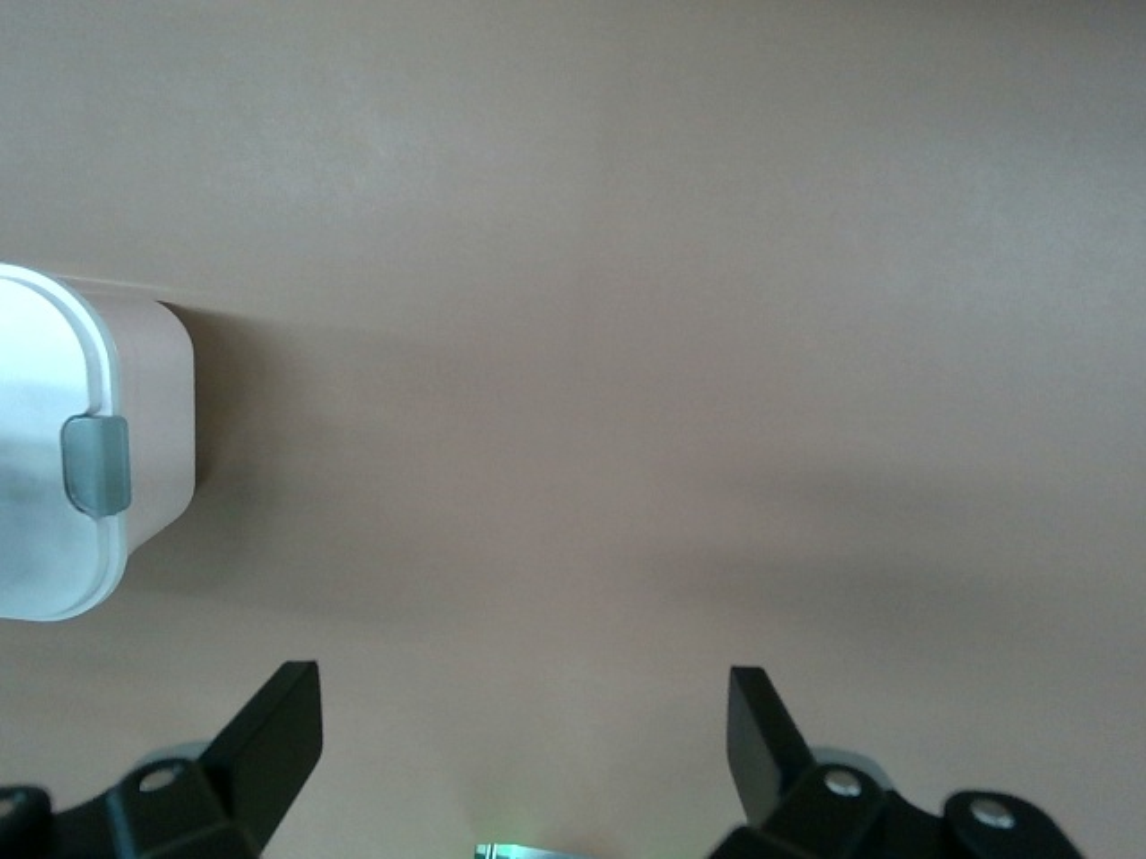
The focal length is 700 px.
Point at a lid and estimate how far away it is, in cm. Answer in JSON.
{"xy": [65, 478], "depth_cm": 43.3}
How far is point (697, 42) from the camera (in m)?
0.510
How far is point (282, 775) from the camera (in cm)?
13.4
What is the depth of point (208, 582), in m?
0.621
